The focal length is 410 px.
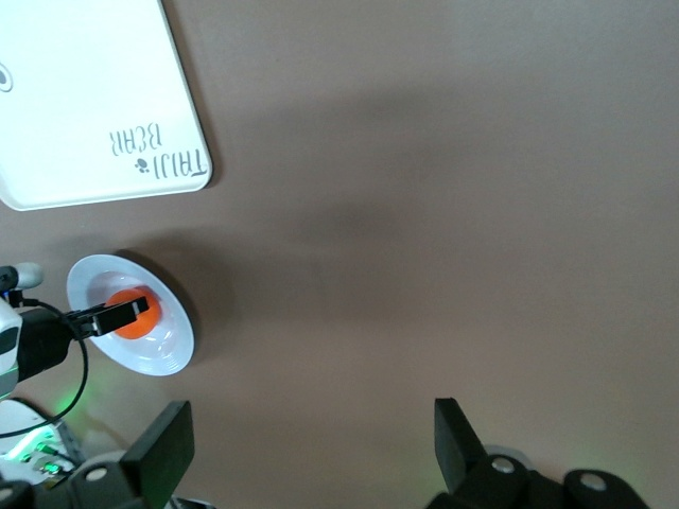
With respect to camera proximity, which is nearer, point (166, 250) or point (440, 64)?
point (440, 64)

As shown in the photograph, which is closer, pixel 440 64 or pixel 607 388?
pixel 440 64

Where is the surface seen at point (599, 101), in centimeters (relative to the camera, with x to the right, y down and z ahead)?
(22.2, -13.4, 35.0)

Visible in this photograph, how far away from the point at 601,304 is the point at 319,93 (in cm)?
36.7

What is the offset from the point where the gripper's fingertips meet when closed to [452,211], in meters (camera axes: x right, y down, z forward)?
(0.127, -0.107, 0.269)

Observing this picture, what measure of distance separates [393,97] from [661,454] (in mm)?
525

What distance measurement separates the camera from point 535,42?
0.346m

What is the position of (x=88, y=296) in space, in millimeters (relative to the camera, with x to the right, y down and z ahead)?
(-391, 62, 628)

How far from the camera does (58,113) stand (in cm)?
51.9

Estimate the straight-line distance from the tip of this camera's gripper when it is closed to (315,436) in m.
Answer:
0.554

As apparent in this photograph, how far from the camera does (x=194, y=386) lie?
70.2 cm

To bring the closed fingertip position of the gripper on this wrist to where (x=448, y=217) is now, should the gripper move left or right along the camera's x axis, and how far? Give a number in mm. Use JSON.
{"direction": "right", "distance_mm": 123}

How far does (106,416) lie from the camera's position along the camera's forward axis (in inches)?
32.95

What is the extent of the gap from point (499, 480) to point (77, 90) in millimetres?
594

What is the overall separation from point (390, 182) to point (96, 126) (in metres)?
0.378

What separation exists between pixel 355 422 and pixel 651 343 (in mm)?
396

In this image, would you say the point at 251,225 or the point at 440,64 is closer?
the point at 440,64

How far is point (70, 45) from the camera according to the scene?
0.470 metres

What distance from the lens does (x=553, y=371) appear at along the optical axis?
48.3 cm

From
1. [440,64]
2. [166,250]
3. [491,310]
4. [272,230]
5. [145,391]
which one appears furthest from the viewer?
[145,391]

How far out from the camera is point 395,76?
39.0 centimetres

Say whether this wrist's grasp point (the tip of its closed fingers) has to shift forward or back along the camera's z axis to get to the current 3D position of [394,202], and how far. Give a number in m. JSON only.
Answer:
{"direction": "forward", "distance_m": 0.283}

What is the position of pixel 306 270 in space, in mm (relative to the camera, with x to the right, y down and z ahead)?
(-46, 19, 522)

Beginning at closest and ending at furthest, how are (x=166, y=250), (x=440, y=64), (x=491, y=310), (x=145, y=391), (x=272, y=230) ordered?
(x=440, y=64) < (x=491, y=310) < (x=272, y=230) < (x=166, y=250) < (x=145, y=391)

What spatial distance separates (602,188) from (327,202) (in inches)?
10.83

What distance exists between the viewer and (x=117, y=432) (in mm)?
855

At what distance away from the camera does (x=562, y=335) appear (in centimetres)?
45.8
